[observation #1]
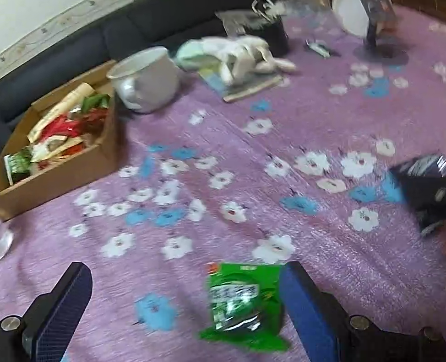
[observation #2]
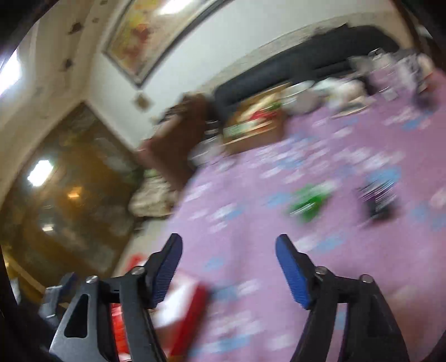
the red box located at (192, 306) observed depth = 18.8 cm.
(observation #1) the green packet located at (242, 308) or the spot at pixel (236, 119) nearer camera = The green packet located at (242, 308).
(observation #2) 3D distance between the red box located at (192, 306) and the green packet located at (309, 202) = 20.8 cm.
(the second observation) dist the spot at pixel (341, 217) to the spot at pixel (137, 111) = 286.3 cm.
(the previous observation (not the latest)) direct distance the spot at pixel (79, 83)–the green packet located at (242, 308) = 49.7 cm.
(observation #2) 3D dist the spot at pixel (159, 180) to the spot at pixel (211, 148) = 203.6 cm.
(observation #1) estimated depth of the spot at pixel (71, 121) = 35.5 cm.
